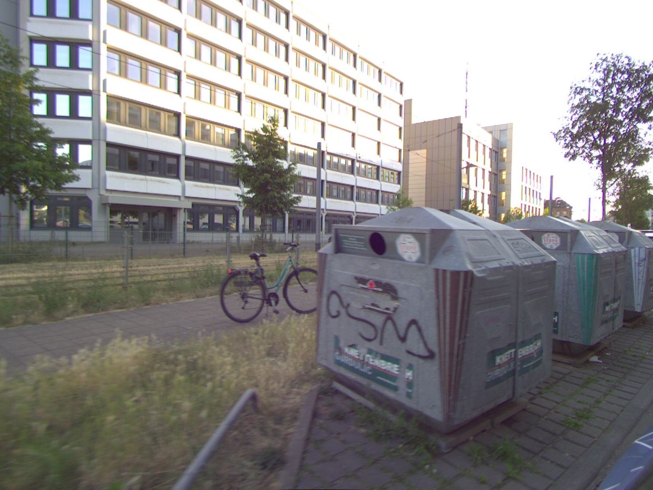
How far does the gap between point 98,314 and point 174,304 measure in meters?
1.15

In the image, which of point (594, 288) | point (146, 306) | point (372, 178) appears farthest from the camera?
point (372, 178)

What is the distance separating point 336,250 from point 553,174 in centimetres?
4039

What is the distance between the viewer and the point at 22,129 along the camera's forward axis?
15415mm

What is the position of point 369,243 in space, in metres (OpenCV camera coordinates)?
(0.34, -0.01, 3.22)

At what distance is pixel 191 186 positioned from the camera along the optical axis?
32373 mm

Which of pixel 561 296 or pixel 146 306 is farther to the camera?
pixel 146 306

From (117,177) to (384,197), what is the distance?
36.4 meters

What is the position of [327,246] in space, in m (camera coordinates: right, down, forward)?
(0.01, 0.01, 3.57)

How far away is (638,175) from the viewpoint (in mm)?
22765

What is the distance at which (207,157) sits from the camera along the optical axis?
33.8 meters

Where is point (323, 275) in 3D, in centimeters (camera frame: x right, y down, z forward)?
(-3, 26, 361)

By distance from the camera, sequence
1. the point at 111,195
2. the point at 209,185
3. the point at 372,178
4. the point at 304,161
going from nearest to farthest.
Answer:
the point at 111,195
the point at 209,185
the point at 304,161
the point at 372,178

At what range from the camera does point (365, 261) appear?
10.4ft

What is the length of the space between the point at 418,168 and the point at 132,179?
57.0m

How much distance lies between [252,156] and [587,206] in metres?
50.6

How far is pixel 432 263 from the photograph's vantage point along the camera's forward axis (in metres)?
2.70

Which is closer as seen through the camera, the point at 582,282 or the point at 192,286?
the point at 582,282

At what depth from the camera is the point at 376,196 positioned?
182 feet

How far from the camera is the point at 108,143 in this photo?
90.9ft

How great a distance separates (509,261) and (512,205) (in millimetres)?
79774

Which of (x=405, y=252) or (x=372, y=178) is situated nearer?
(x=405, y=252)

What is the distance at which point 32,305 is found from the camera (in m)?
6.64
